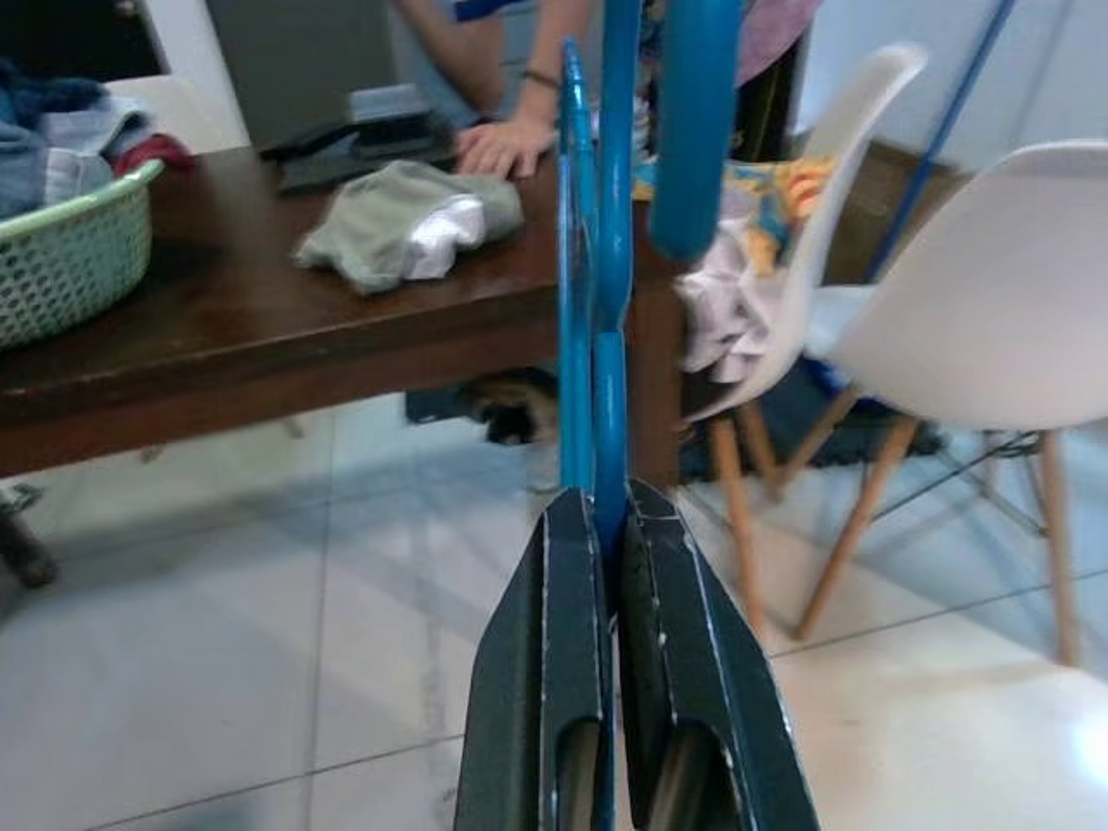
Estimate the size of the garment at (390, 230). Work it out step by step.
True size ≈ 17.5 cm
Edges: (310, 268), (501, 180)
Apparent size = √((501 - 310)² + (268 - 180)²) = 210 px
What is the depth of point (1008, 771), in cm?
86.1
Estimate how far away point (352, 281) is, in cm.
51.8
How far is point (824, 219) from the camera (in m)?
0.740
